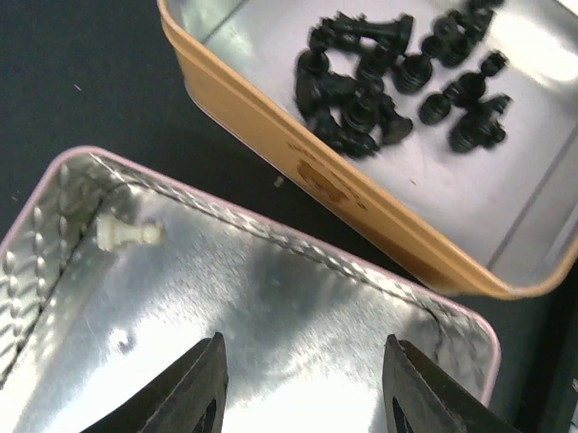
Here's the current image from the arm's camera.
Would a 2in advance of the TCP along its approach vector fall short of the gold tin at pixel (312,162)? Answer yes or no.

Yes.

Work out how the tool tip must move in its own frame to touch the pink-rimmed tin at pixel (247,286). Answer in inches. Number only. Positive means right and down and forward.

(-1.1, 1.0, 2.8)

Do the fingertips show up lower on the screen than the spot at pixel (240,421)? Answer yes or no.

No.

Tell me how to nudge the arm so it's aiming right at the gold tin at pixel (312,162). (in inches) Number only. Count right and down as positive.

(0.1, -1.2)

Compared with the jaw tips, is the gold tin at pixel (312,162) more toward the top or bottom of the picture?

Top.

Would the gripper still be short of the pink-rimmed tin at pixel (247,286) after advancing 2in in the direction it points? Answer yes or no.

Yes.

